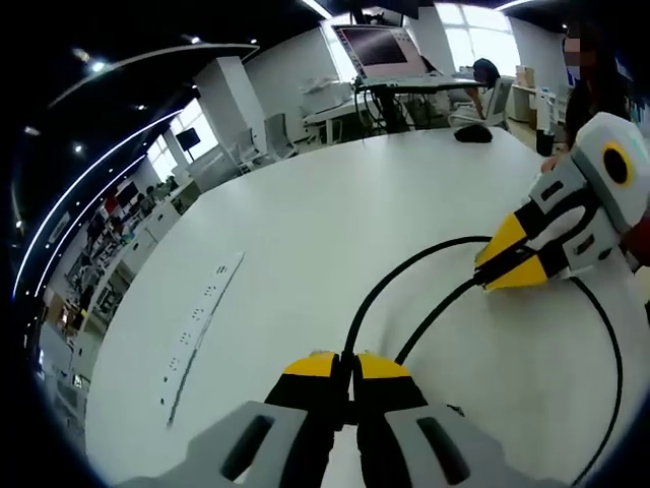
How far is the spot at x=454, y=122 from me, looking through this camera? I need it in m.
About 1.219 m
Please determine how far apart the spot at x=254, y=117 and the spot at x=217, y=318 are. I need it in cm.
About 387.1 cm
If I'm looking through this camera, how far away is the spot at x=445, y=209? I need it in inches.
About 9.6 in
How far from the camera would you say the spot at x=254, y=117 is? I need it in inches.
About 116.5 in
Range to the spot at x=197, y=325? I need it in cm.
About 23.0 cm
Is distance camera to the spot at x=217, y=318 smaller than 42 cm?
Yes
